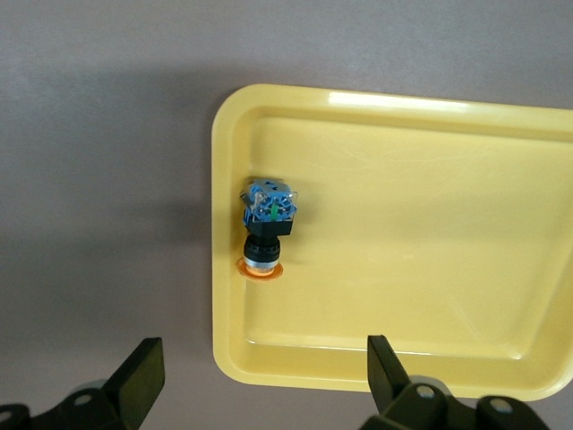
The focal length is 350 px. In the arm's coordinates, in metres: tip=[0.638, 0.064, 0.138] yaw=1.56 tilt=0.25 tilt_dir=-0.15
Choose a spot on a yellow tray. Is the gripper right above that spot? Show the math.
Yellow tray: pixel (431, 241)
Going straight down, the gripper lands at: (278, 240)
Error right in the picture ≈ 0.131 m
Error up in the picture ≈ -0.014 m
Picture right, in the arm's axes = (cos(yaw), sin(yaw)) = (cos(1.56), sin(1.56)) = (0.011, 1.000)
Picture up, in the arm's axes = (-sin(yaw), cos(yaw)) = (-1.000, 0.011)
Move = error right · picture right + error up · picture up = 0.131 · (0.011, 1.000) + (-0.014) · (-1.000, 0.011) = (0.015, 0.131) m
New position = tip + move = (0.638, 0.064) + (0.015, 0.131) = (0.653, 0.195) m
Length of the move = √(0.015² + 0.131²) = 0.132 m
Lined up (within 0.02 m)? 0.132 ≥ 0.02, so no
